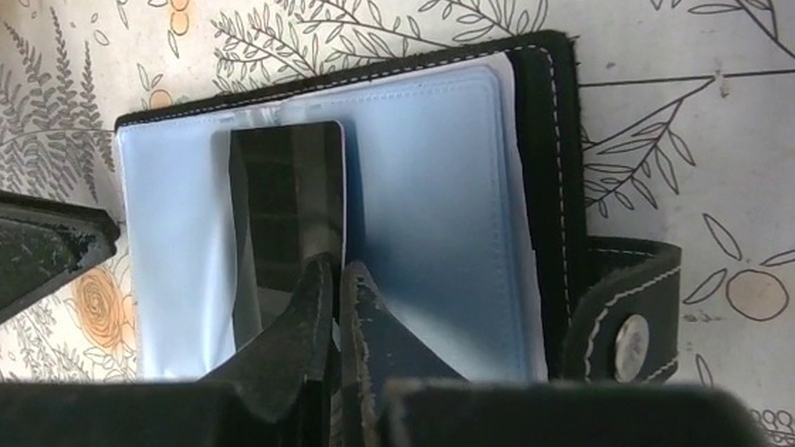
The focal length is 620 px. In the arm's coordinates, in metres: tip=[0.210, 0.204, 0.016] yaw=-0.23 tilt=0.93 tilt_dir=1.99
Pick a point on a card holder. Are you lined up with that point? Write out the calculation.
Card holder: pixel (594, 328)
Going straight down, the gripper lands at: (373, 262)
Offset right in the image ≈ 0.068 m
Offset up in the image ≈ 0.012 m, after correcting for the viewing angle (in raw pixels, the point is below the landing spot)
Image right, in the arm's axes = (cos(yaw), sin(yaw)) = (cos(-0.23), sin(-0.23)) = (0.974, -0.228)
Image up, in the arm's axes = (-sin(yaw), cos(yaw)) = (0.228, 0.974)
Move = offset right × image right + offset up × image up = 0.068 × (0.974, -0.228) + 0.012 × (0.228, 0.974) = (0.069, -0.004) m
Target = tip + move = (0.210, 0.204) + (0.069, -0.004) = (0.279, 0.200) m
Length of the move = √(0.069² + (-0.004)²) = 0.069 m
Lined up (within 0.02 m)? 0.069 ≥ 0.02, so no
